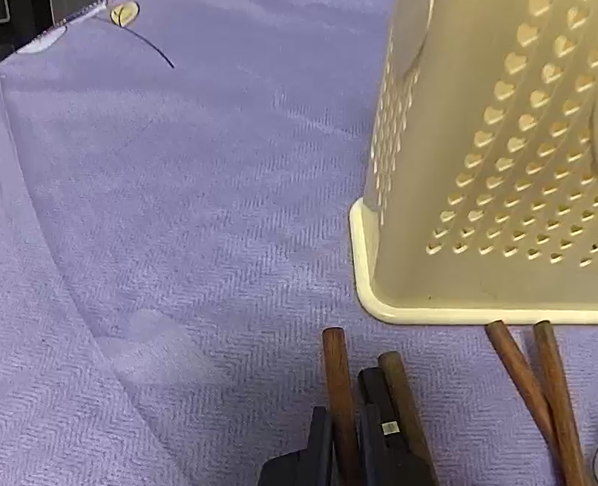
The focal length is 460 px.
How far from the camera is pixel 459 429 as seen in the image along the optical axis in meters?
0.131

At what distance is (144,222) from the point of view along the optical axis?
0.182 metres

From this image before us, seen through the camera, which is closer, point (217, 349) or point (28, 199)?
point (217, 349)

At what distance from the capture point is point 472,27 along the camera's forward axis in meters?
0.078

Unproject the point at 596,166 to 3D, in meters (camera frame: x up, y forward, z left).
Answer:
(0.023, 0.101, -0.077)

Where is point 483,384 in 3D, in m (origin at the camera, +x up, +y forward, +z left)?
(-0.048, 0.142, -0.063)

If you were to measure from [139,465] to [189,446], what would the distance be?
0.017 m

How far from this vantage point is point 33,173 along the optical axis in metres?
0.201

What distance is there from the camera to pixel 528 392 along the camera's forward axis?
0.137m

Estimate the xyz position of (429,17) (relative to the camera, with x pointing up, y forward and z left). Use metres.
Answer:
(0.049, 0.086, -0.026)

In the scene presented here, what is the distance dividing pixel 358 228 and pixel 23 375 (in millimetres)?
140

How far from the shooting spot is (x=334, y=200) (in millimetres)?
196

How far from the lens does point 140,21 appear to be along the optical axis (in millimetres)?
318

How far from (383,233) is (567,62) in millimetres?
75

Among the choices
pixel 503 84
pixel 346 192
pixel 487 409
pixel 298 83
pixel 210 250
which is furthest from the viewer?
pixel 298 83

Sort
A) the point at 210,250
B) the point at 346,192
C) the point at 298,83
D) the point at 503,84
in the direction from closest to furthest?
the point at 503,84, the point at 210,250, the point at 346,192, the point at 298,83

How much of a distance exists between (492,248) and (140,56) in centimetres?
25.8

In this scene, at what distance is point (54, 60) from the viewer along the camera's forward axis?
282 millimetres

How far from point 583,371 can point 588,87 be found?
115 mm

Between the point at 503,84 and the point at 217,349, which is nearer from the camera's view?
the point at 503,84

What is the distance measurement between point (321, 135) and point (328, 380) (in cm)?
13.1

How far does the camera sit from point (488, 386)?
14.1 cm

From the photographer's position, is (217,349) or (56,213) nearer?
(217,349)
